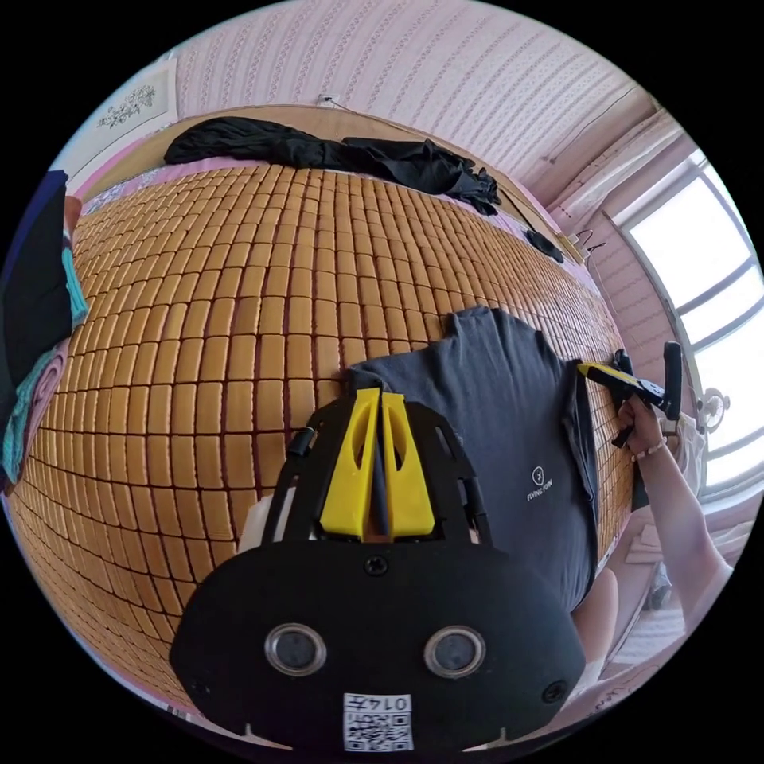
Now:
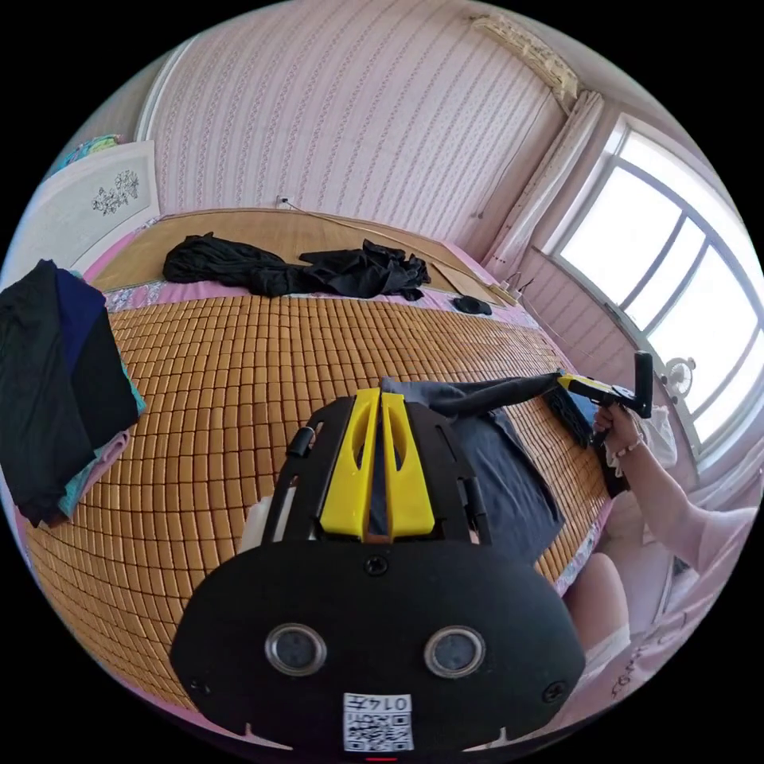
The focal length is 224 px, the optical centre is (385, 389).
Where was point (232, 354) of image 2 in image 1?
[224, 226]
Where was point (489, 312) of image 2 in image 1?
[560, 260]
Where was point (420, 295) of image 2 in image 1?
[493, 212]
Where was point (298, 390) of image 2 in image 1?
[320, 283]
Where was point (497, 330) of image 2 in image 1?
[569, 283]
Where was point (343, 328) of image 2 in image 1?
[397, 216]
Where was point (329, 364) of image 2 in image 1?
[374, 254]
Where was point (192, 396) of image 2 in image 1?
[150, 287]
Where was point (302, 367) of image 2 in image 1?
[331, 251]
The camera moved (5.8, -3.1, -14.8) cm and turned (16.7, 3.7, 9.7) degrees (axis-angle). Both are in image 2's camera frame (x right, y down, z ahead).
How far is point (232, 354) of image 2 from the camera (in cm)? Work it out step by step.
Same point in image 1: (224, 226)
Lens distortion: too large to triangulate
Depth by eye ≈ 34.9 cm
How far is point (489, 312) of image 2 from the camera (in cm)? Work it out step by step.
Same point in image 1: (560, 260)
Lens distortion: too large to triangulate
Depth by eye ≈ 86.2 cm
